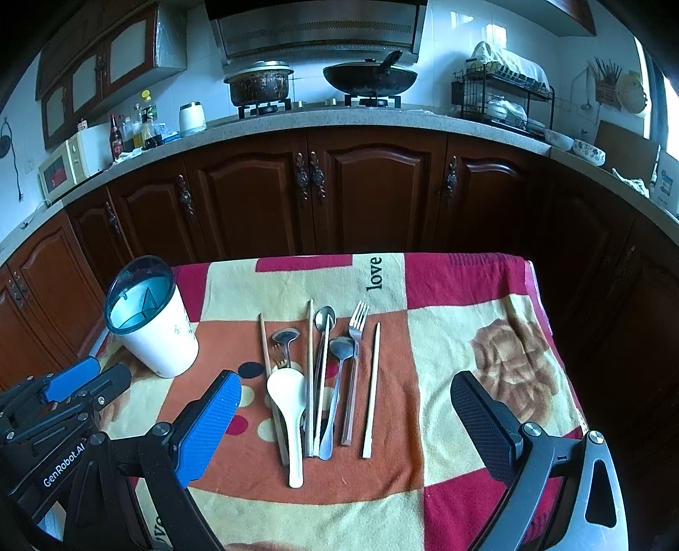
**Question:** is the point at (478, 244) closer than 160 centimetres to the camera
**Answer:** yes

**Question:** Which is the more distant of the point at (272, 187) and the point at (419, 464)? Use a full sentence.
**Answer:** For the point at (272, 187) versus the point at (419, 464), the deeper object is the point at (272, 187).

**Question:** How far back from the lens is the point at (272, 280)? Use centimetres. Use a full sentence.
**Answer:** The point at (272, 280) appears at a camera distance of 41.6 centimetres.

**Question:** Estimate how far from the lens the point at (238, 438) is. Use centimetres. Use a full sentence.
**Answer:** The point at (238, 438) is at a depth of 25.7 centimetres.

